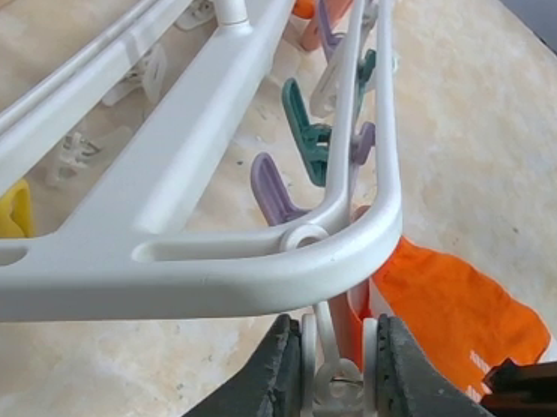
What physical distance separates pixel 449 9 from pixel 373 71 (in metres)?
0.422

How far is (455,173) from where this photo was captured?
504mm

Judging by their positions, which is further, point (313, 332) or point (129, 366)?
point (129, 366)

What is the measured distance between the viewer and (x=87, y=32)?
378 millimetres

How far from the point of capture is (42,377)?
0.924 feet

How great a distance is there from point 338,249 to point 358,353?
0.084ft

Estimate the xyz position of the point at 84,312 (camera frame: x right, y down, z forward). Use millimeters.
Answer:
(-40, 22, 139)

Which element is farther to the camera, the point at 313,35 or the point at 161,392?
the point at 313,35

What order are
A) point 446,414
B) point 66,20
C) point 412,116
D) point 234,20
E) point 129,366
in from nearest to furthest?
point 446,414, point 234,20, point 129,366, point 66,20, point 412,116

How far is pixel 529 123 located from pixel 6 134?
19.96 inches

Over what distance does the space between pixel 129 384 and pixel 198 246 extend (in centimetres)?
17.8

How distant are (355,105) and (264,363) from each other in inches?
4.40

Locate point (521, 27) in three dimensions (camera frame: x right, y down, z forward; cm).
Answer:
(26.0, -19.3, 68.2)

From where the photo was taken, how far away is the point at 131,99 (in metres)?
0.369

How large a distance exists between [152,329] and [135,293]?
190 mm

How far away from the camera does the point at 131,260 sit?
0.462 feet

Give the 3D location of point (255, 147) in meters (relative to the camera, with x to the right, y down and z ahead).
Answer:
(-0.013, -0.037, 0.404)

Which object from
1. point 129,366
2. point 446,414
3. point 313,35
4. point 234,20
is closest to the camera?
point 446,414

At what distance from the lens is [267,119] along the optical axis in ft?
1.383

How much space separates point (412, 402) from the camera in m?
0.092

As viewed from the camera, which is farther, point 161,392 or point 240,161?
point 240,161

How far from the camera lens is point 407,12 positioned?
1.864 ft

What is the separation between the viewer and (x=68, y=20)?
1.229 ft
